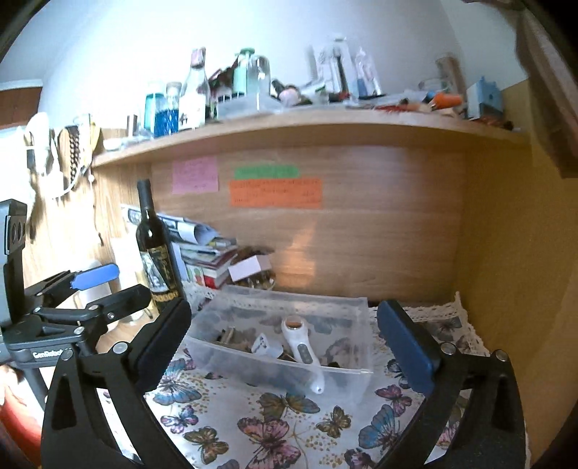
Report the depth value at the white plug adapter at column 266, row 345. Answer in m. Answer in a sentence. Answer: Seen from the camera, the white plug adapter at column 266, row 345 lies at a depth of 0.289m.
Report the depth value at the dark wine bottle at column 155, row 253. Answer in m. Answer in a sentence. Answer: Seen from the camera, the dark wine bottle at column 155, row 253 lies at a depth of 0.363m.
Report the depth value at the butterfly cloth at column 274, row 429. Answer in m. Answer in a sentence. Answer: Seen from the camera, the butterfly cloth at column 274, row 429 lies at a depth of 0.192m.
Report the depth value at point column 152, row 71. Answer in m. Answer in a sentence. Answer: Seen from the camera, point column 152, row 71 lies at a depth of 0.428m.
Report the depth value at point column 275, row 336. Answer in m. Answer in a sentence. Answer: Seen from the camera, point column 275, row 336 lies at a depth of 0.365m.
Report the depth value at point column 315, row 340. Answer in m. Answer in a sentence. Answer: Seen from the camera, point column 315, row 340 lies at a depth of 0.349m.
